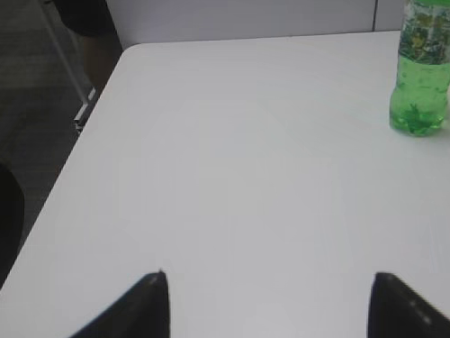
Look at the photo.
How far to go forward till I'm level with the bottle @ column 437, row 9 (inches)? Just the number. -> 11.6
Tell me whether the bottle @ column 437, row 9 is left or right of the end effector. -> right
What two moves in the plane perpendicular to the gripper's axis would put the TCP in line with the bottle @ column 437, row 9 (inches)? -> right by 5.6, up by 3.2
